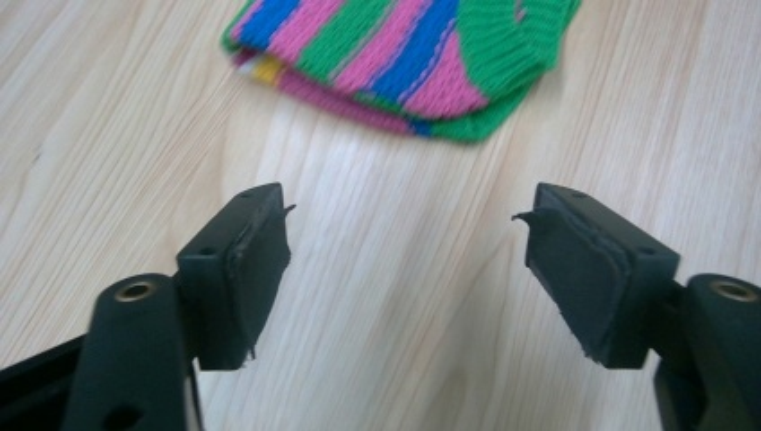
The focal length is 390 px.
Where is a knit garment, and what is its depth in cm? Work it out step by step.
Position in the image: (424, 67)
Edge pixels: (241, 70), (548, 70)
Size in pixels = 548 − 241 = 307 px
Actual size ≈ 13.7 cm
Distance from the camera = focal length × actual size / size in pixels = 390 × 13.7 / 307 = 17.4 cm
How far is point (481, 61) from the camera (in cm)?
15.6
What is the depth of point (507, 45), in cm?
15.7
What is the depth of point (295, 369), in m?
0.141
